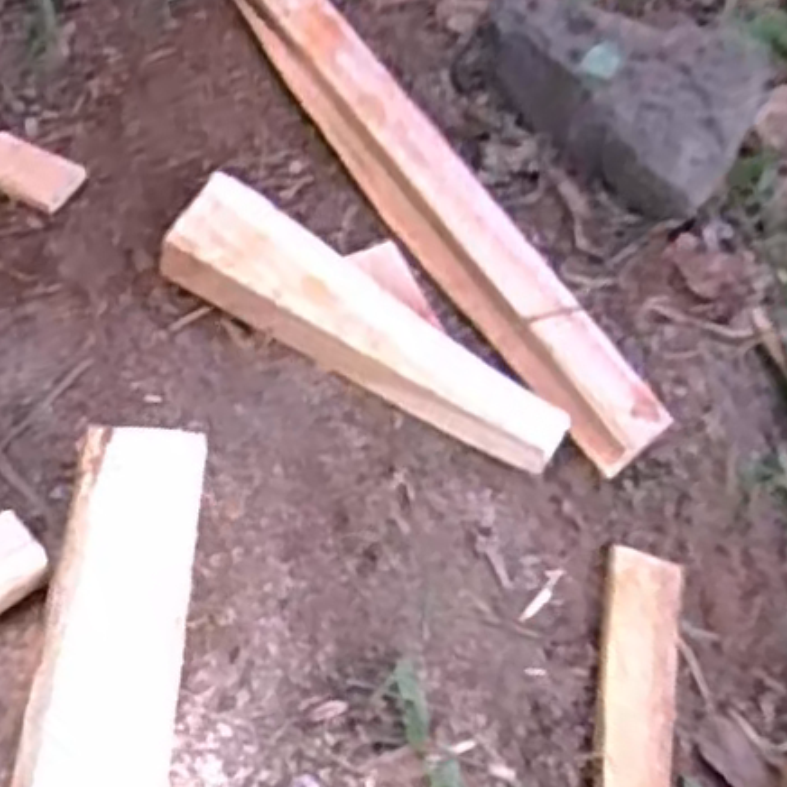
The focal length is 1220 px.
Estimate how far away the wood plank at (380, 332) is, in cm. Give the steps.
Edges: (180, 216), (557, 449)
Real size ≈ 25.3 cm
Apparent size = √((557 - 180)² + (449 - 216)²) = 443 px
Distance from the camera = focal length × real size / apparent size = 1220 × 25.3 / 443 = 69.7 cm
